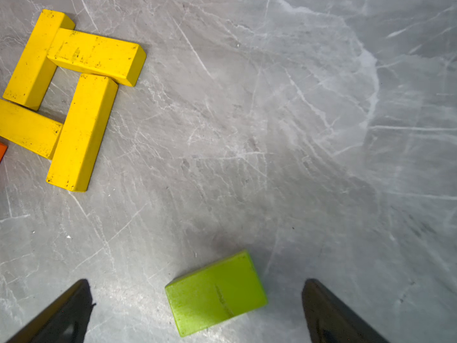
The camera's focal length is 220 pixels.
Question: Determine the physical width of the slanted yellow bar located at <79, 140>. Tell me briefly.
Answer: I'd estimate 33 millimeters.

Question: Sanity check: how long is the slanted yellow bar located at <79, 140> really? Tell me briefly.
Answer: It's 90 millimeters long.

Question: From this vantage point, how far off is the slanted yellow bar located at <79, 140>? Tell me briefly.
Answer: It's about 174 millimeters away.

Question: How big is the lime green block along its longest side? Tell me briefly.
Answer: Probably 57 millimeters.

